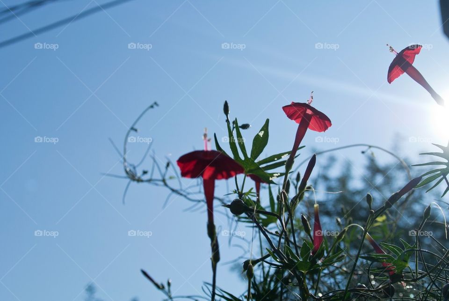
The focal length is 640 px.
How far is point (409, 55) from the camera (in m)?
0.303
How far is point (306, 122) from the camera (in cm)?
31.9
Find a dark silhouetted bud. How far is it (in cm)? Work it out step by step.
Position in the image: (402, 192)
Opposite edges: (384, 207), (421, 177)
Span in the image = sqrt((421 - 384)**2 + (207 - 177)**2) = 48 px
Real span ~ 2.1 cm
Depth = focal length * real span / span in the image = 640 * 2.1 / 48 = 28.0 cm
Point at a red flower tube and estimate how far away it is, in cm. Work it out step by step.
Position in the image: (208, 172)
Opposite edges: (195, 151), (213, 222)
Span in the image = sqrt((213 - 195)**2 + (222 - 151)**2) = 73 px
Real span ~ 3.1 cm
Depth = focal length * real span / span in the image = 640 * 3.1 / 73 = 27.2 cm
